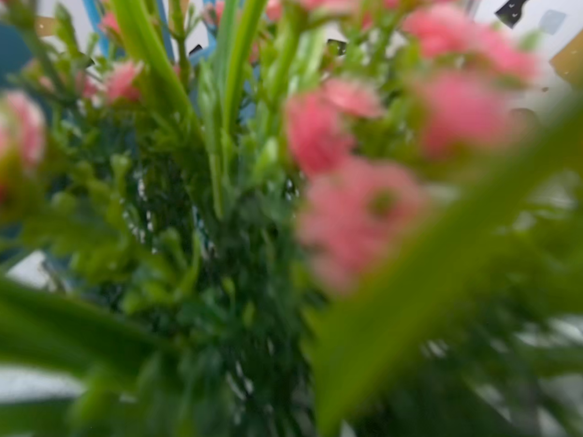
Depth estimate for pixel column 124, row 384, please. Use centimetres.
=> Its depth is about 6.4 cm.
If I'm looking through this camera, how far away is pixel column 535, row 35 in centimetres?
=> The camera is 33.5 cm from pixel column 535, row 35.
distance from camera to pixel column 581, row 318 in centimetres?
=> Somewhere near 6.6 cm.
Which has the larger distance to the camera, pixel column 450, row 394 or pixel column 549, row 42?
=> That would be pixel column 549, row 42.
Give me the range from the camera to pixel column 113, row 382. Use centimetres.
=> Close to 6.2 cm.
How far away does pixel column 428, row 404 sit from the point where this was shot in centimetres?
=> Roughly 6.7 cm from the viewpoint.
